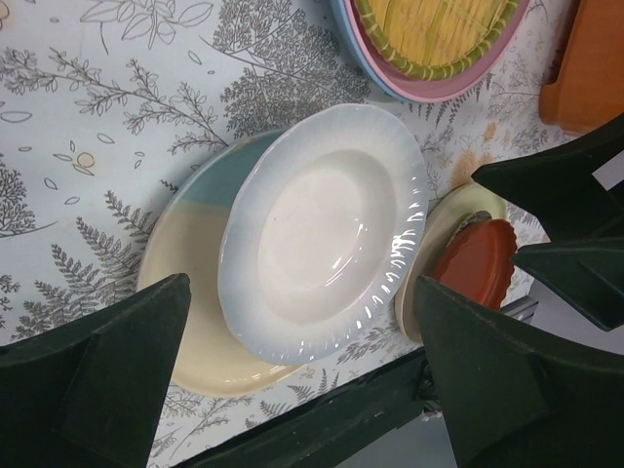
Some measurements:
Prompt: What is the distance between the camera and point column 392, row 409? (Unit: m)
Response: 0.522 meters

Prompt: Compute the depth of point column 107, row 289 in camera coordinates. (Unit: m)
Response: 0.215 meters

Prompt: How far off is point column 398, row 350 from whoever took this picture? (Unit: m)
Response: 0.468 meters

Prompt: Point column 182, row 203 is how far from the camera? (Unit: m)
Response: 0.216 meters

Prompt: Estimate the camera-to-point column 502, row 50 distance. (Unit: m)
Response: 0.299 meters

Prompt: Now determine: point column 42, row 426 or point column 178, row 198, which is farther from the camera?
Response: Point column 178, row 198

